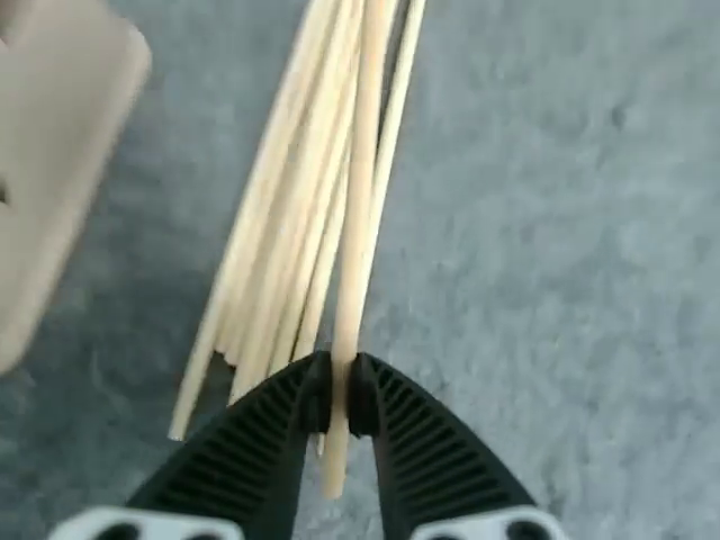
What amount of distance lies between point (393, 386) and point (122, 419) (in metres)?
0.10

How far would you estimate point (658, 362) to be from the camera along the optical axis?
16.4cm

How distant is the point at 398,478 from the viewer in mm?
87

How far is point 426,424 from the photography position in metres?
0.10

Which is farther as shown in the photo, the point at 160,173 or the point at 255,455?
the point at 160,173

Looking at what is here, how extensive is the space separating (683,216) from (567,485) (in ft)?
0.33

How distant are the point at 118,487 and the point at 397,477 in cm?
11.3

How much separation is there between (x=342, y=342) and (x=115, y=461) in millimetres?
88

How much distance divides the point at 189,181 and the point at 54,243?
1.92 inches

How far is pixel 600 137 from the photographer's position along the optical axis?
185 mm

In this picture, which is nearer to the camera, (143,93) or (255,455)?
(255,455)

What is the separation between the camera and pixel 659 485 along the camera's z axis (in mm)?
155

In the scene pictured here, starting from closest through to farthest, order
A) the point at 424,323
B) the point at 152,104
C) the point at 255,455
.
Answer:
1. the point at 255,455
2. the point at 424,323
3. the point at 152,104

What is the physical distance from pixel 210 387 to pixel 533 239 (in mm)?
119

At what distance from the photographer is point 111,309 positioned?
0.17 meters

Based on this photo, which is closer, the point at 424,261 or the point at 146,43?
the point at 424,261

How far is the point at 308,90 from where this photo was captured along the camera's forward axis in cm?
19.1

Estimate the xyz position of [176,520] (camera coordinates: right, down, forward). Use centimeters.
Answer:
(-2.8, 3.5, 7.2)

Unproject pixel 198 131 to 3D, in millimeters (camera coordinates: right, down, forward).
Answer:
(-65, -52, 189)

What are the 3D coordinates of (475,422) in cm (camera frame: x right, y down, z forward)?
(3.2, 4.8, 16.0)

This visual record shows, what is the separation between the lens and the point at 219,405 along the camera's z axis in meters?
0.16

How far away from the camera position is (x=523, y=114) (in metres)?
0.19

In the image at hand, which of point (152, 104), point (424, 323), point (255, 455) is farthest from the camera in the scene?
point (152, 104)
